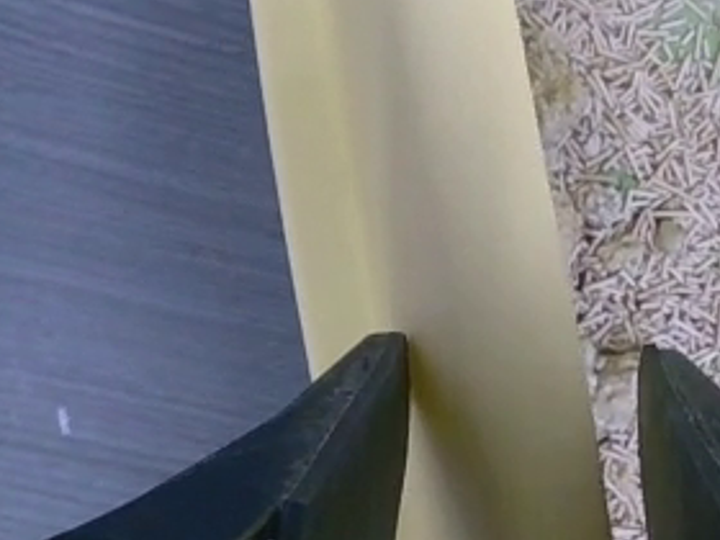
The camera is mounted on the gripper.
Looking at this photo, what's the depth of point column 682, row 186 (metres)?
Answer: Seen from the camera, point column 682, row 186 lies at a depth of 0.246m.
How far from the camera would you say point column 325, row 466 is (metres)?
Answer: The range from the camera to point column 325, row 466 is 0.096m.
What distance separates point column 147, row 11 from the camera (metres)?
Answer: The camera is separated from point column 147, row 11 by 0.259m.
